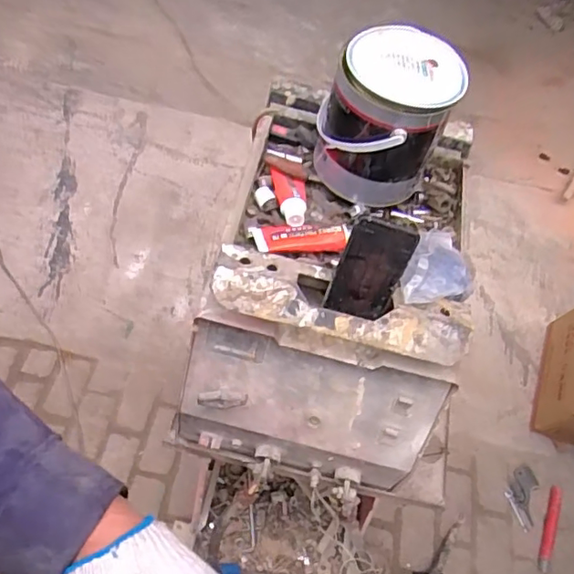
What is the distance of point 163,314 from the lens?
1.68 m

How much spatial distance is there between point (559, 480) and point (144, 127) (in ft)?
5.52

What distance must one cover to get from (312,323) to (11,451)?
1.342 ft

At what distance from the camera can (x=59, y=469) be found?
0.31 metres

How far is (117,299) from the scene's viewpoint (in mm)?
1697

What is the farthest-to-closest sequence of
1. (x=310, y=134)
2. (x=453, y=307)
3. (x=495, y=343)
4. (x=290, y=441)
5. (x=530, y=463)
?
(x=495, y=343), (x=530, y=463), (x=310, y=134), (x=290, y=441), (x=453, y=307)

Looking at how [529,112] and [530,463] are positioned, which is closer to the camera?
[530,463]

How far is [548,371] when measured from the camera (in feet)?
5.24

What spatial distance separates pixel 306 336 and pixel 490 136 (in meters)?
1.60

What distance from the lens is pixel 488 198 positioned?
1.88 m

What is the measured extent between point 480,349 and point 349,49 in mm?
1203

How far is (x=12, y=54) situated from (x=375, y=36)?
185.1 centimetres

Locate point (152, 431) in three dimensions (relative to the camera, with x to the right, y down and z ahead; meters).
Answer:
(-0.361, 0.390, 1.487)

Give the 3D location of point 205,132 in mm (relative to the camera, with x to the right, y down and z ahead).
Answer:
(-271, -507, 1942)

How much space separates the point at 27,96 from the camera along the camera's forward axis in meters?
2.00

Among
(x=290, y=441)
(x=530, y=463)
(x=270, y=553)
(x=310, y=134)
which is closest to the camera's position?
(x=290, y=441)

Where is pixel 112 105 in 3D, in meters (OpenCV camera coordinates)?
(-0.587, -0.604, 1.966)

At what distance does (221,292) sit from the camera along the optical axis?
0.67 metres

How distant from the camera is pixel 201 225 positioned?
1.80 meters

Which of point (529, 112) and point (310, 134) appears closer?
point (310, 134)

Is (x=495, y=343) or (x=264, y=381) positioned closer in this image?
(x=264, y=381)

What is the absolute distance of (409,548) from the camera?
1384mm

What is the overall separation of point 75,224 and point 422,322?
1.39m
